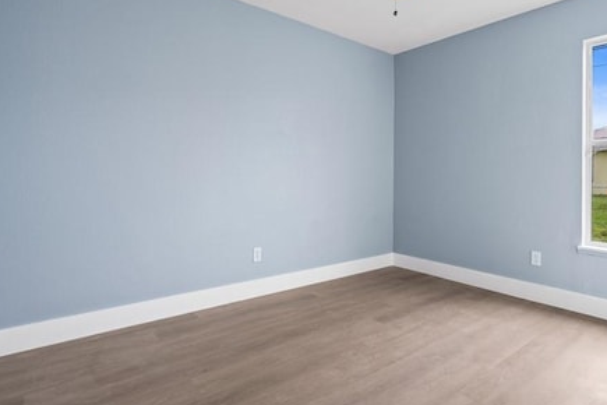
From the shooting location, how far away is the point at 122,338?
2.64 m

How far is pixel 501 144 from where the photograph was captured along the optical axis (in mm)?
3239

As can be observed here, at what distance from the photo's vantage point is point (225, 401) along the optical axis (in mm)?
1889

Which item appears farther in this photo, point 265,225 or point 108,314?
point 265,225

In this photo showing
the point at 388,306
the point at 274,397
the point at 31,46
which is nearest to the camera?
the point at 274,397

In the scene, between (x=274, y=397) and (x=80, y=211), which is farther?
(x=80, y=211)

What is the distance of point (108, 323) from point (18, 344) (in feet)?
1.52

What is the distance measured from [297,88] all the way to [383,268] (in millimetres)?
2340

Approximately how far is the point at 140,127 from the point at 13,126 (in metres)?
0.69

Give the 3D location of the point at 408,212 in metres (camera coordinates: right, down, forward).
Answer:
(1.30, 0.11, 4.26)

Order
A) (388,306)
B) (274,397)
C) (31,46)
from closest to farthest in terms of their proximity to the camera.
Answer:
(274,397), (31,46), (388,306)

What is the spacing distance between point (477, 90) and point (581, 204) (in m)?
1.45

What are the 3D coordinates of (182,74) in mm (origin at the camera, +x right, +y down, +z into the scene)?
(-948, -1034, 2904)

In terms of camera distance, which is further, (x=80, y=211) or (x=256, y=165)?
(x=256, y=165)

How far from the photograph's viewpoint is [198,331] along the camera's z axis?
2.72 meters

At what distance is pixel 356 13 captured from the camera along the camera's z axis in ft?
10.6

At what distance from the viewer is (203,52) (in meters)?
2.99

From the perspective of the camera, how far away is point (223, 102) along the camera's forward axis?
10.2ft

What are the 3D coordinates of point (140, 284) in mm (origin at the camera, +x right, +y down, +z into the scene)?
(-1183, 587, 2859)

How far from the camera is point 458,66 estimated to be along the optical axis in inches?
140

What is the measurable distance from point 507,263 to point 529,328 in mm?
844

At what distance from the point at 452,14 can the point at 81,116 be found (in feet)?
10.4

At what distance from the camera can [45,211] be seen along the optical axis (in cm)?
250
